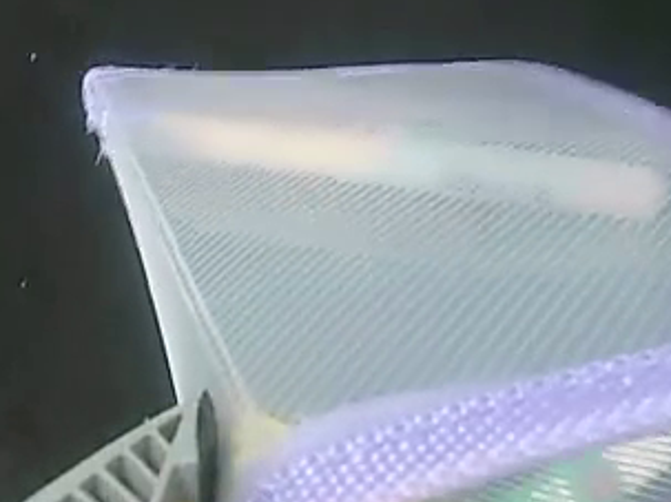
how far is it the spot at pixel 91,485 to the spot at pixel 466,54
Answer in cm. No need to be exact.

about 22 cm

Looking at this photo, is the spot at pixel 38,23 farther from the camera than the spot at pixel 91,485?

yep

Depth reading at the spot at pixel 209,438 in cm? No need to be exact.

about 13 cm

In the actual world, the spot at pixel 116,489 is how far from the spot at pixel 625,372 in cm? No need to be exact.

about 6 cm

camera to the spot at pixel 455,32 distance pls
Answer in cm. No need to be exact.

about 30 cm

Farther one, the spot at pixel 116,489 or the spot at pixel 466,54?

the spot at pixel 466,54

Determine the distance from the spot at pixel 38,23 to the spot at pixel 209,438. Answer in cm. No need to be exact.

about 20 cm

What's the range from the camera to the spot at pixel 625,372 in cm? No need to be exact.

about 11 cm

